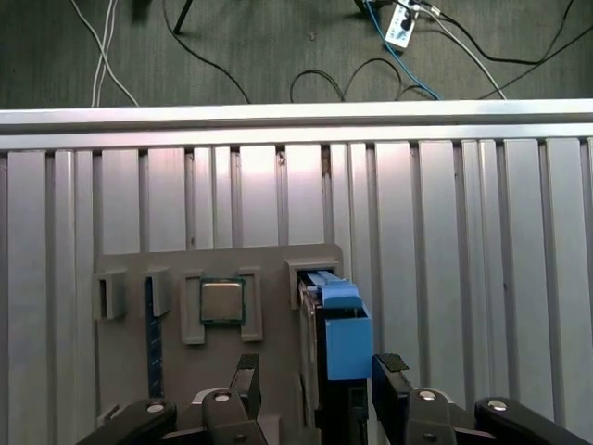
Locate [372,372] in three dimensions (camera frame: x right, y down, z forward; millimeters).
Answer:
(34, 63, 159)

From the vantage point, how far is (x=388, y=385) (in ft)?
0.41

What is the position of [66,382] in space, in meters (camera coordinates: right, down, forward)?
(-0.193, 0.132, 0.308)

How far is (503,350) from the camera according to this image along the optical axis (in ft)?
1.06

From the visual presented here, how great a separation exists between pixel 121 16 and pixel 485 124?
1.26m

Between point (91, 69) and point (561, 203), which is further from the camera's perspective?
point (91, 69)

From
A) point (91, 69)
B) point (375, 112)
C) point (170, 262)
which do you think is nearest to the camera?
point (170, 262)

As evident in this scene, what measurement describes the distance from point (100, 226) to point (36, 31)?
124.8 centimetres

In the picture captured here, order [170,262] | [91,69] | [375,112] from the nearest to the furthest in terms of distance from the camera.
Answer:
[170,262] < [375,112] < [91,69]

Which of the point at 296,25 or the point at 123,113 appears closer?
the point at 123,113

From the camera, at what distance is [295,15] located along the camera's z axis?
1.20 m

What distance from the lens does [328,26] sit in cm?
120.1

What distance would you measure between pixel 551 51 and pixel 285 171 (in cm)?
137.8

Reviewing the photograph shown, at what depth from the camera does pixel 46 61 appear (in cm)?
116.8

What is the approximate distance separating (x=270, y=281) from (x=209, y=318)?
5.7cm

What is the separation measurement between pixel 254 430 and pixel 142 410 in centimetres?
3.5

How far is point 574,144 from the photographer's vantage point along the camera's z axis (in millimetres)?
336

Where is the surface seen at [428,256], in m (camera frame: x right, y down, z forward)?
(0.119, 0.026, 0.327)

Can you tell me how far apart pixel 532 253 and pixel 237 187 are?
0.895 feet

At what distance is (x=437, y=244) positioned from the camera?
328 mm

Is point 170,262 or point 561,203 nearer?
point 170,262

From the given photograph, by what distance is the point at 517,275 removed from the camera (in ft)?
1.08

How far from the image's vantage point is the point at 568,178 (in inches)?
13.19
